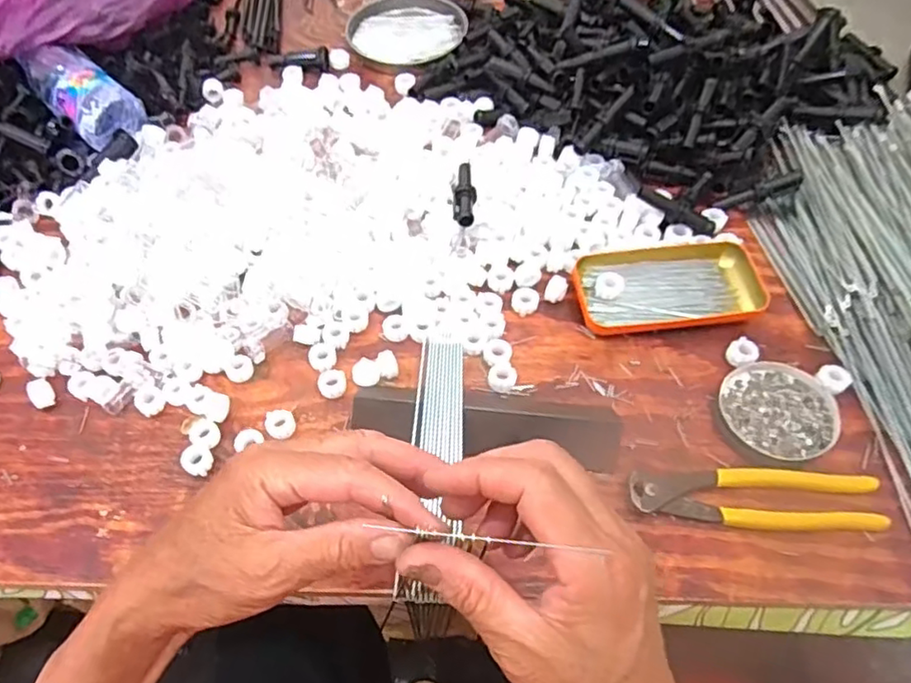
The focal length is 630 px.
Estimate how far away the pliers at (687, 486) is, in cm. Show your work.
Opposite edges: (631, 503), (887, 516)
Actual size across the line of sight ≈ 17.7 cm
Apparent size = √((887 − 631)² + (516 − 503)²) = 256 px
Distance from the camera = focal length × actual size ÷ apparent size = 630 × 17.7 ÷ 256 = 43.6 cm
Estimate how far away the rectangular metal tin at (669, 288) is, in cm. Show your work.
Opposite edges: (576, 298), (760, 276)
Actual size across the line of sight ≈ 15.4 cm
Apparent size = √((760 − 576)² + (298 − 276)²) = 185 px
Distance from the camera = focal length × actual size ÷ apparent size = 630 × 15.4 ÷ 185 = 52.4 cm
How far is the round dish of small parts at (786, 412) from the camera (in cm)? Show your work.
Opposite edges: (718, 412), (839, 412)
Actual size across the line of sight ≈ 8.9 cm
Apparent size = 839 − 718 = 121 px
Distance from the camera = focal length × actual size ÷ apparent size = 630 × 8.9 ÷ 121 = 46.3 cm
